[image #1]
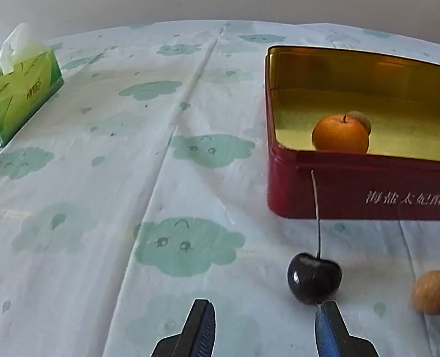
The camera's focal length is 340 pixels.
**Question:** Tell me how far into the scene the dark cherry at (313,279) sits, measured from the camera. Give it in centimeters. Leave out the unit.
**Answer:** 15.3

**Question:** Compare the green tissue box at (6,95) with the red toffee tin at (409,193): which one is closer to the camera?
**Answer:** red toffee tin

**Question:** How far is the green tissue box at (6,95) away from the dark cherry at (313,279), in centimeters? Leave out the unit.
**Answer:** 34.6

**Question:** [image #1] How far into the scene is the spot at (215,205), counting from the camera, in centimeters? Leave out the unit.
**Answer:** 22.1

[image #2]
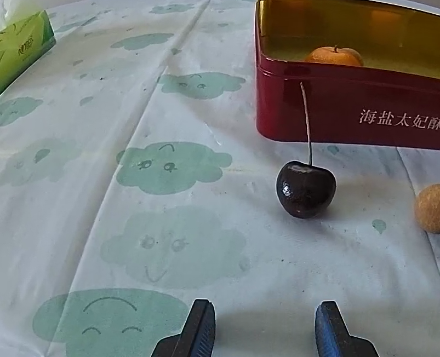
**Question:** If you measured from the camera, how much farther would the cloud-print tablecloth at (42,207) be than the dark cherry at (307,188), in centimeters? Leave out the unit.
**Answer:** 3.0

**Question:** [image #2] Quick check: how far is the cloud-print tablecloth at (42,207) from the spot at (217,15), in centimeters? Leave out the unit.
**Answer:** 32.2

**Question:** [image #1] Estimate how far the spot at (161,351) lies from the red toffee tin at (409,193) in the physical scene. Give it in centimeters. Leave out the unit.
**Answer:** 17.1

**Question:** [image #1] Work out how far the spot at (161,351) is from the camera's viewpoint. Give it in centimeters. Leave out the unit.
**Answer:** 8.2

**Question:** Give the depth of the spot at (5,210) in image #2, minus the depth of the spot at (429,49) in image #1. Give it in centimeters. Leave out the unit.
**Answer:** -28.7

